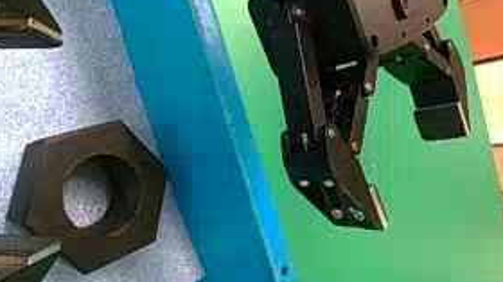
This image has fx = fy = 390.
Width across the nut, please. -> about 10.2 cm
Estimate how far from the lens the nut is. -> about 23.4 cm
